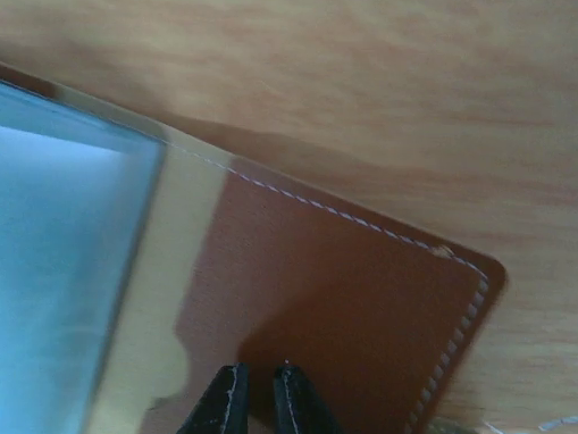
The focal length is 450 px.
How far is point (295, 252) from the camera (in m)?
0.099
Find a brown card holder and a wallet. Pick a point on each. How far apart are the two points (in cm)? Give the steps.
Brown card holder: at (265, 272), depth ~ 10.1 cm
Wallet: at (219, 263), depth ~ 10.2 cm
Offset across the image ~ 1.0 cm
Depth offset = 10.2 - 10.1 = 0.1 cm
Distance = sqrt(offset across the image**2 + depth offset**2) = sqrt(1.0**2 + 0.1**2) = 1.0 cm
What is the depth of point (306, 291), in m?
0.100
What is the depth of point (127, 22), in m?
0.095
